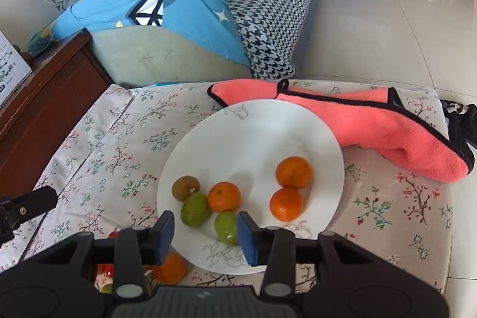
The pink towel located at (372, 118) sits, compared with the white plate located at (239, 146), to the right in the photo.
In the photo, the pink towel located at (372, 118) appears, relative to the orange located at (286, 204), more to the right.
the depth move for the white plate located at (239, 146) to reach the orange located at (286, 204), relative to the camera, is closer
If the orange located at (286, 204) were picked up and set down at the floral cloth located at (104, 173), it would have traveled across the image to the left.
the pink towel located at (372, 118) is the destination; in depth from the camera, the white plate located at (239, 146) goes closer
